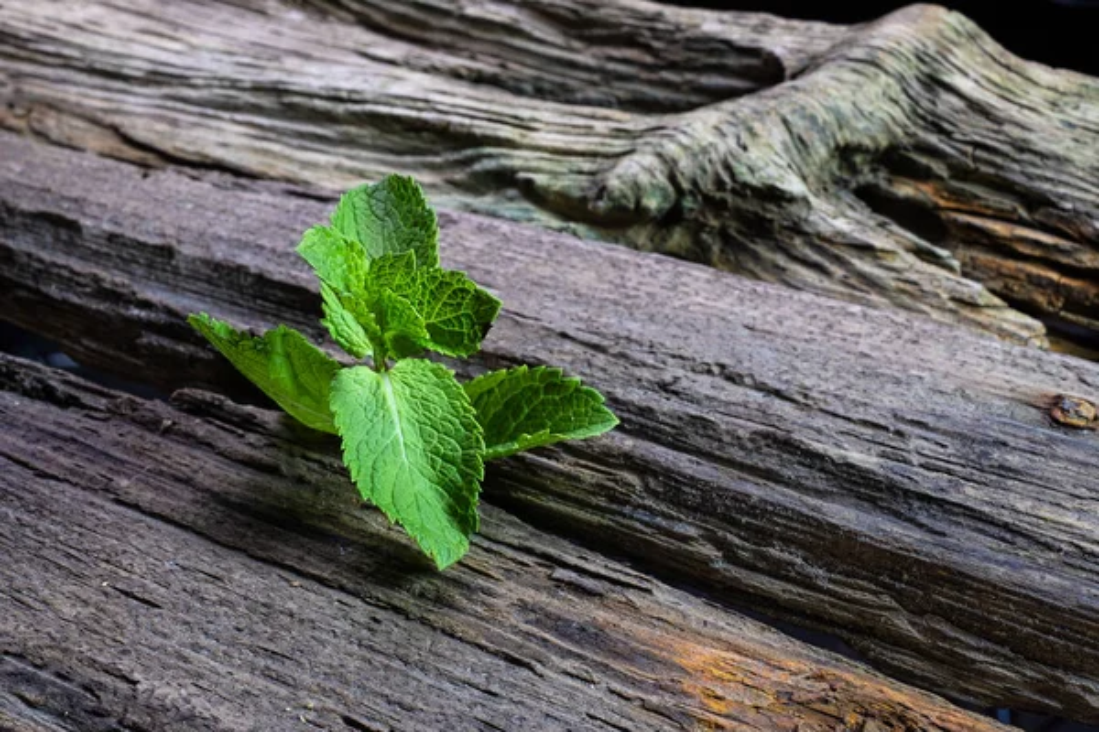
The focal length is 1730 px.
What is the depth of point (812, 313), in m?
0.44
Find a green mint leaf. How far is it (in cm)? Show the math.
Position in the image: (413, 451)
Endpoints: (369, 368), (462, 555)
Span in the image = sqrt((462 - 369)^2 + (555 - 368)^2) = 209 px
Real span: about 4.3 cm
Depth = focal length * real span / span in the image = 1730 * 4.3 / 209 = 35.6 cm
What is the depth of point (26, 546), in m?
0.37
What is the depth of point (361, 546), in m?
0.38
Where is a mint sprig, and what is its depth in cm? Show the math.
Position in the image: (398, 385)
Endpoints: (306, 231), (475, 527)
Span in the image = sqrt((475 - 306)^2 + (527 - 231)^2) = 341 px
Real span: about 7.3 cm
Depth = focal length * real span / span in the image = 1730 * 7.3 / 341 = 37.0 cm
